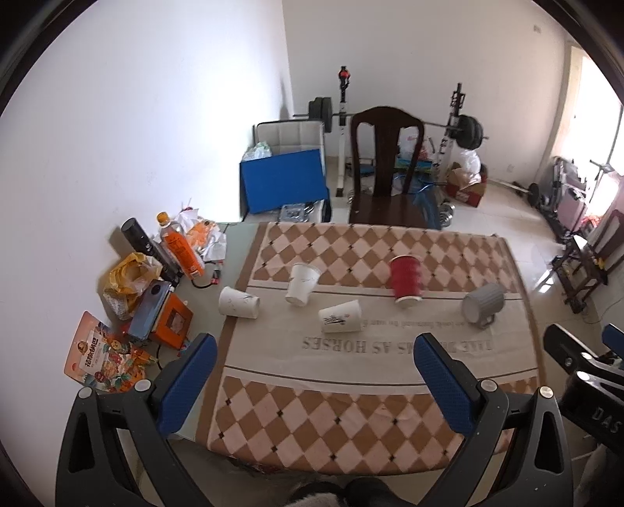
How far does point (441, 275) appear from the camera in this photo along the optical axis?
0.63 m

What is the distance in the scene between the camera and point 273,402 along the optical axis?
0.46 m

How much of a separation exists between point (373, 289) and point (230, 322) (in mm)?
386

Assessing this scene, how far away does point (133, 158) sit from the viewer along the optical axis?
0.47m

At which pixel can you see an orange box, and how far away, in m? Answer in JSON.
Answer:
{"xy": [163, 316], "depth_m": 0.474}

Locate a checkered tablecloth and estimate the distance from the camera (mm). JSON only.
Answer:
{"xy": [351, 409], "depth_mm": 438}

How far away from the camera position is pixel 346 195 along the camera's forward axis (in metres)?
2.07

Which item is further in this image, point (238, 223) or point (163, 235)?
point (238, 223)

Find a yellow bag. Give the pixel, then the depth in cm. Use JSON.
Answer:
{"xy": [129, 273], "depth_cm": 47.7}

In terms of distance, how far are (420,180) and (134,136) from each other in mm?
2057

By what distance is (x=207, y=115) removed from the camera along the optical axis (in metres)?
0.77

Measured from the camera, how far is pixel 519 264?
1.48 metres

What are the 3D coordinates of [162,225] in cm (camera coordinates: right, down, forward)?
(-38.2, -10.0, 51.6)

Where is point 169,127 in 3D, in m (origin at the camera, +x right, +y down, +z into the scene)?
(-0.470, -0.447, 0.581)

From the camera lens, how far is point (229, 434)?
1.334 ft

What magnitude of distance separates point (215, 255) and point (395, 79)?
7.209 feet

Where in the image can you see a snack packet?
[101,363]

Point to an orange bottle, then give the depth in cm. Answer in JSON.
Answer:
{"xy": [180, 245], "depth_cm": 56.5}

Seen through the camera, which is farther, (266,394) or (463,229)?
(463,229)

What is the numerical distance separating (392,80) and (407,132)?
53.7 centimetres

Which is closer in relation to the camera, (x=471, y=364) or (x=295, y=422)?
(x=295, y=422)

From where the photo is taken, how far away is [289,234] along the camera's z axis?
2.514 ft
